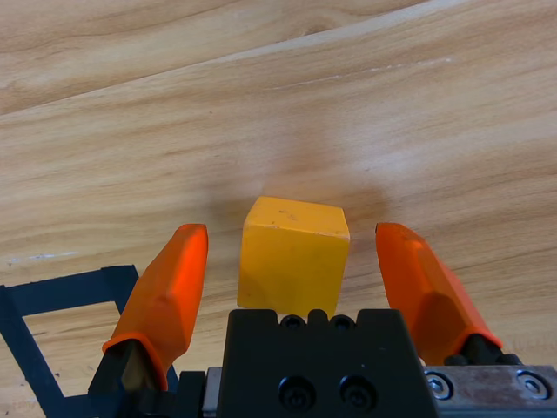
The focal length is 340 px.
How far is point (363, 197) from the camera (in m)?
0.160
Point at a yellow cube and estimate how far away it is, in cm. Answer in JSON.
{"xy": [294, 241], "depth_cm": 12.0}
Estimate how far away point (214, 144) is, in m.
0.158
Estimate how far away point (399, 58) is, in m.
0.140
